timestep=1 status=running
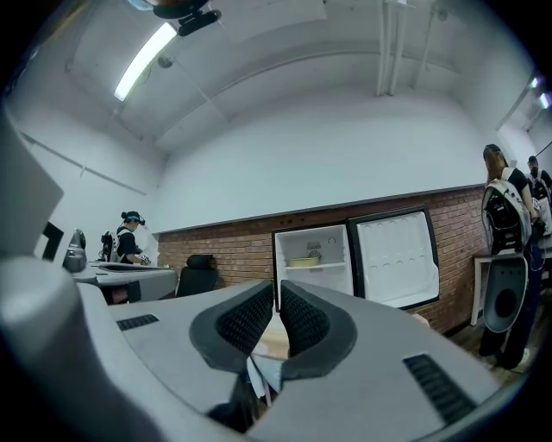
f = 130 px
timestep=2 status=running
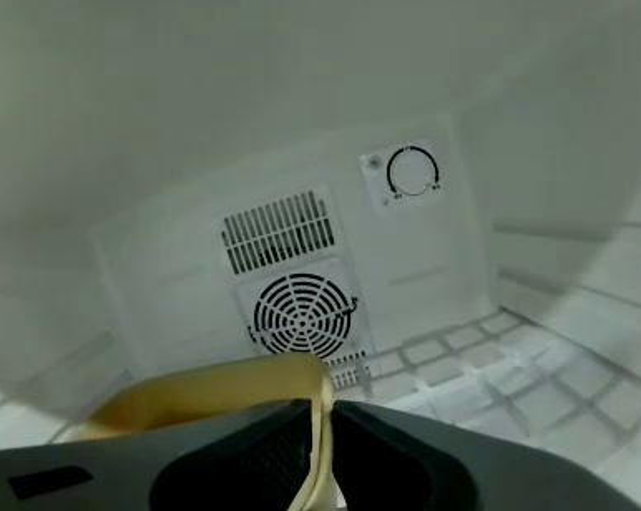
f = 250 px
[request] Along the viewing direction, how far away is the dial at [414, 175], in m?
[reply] about 0.20 m
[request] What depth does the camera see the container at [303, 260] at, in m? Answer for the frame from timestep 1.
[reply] about 0.73 m
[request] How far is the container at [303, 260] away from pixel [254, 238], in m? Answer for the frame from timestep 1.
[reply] about 0.66 m
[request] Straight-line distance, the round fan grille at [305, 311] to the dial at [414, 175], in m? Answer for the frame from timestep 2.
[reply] about 0.15 m
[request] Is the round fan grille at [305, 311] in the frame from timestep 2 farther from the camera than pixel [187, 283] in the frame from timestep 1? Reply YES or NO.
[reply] NO
